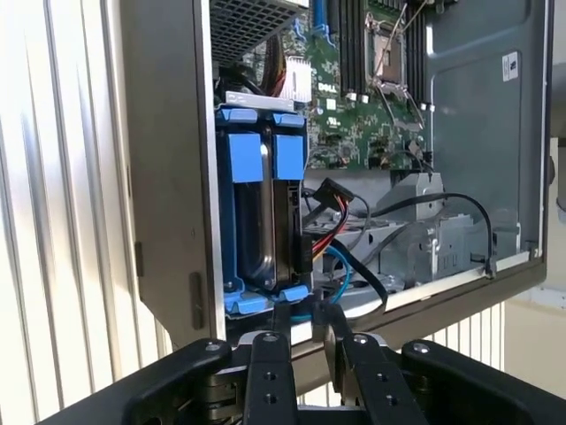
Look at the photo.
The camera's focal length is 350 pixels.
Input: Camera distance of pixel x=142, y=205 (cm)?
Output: Somewhere near 27.7 centimeters.
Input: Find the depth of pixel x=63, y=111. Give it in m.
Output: 0.283 meters or so.
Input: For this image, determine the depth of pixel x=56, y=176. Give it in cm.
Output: It's about 28.3 centimeters away.
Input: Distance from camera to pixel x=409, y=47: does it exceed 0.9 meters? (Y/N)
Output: N
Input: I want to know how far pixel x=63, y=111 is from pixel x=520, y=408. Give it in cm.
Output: About 33.7 centimeters apart.
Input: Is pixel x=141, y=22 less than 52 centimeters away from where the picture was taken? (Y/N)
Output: Y
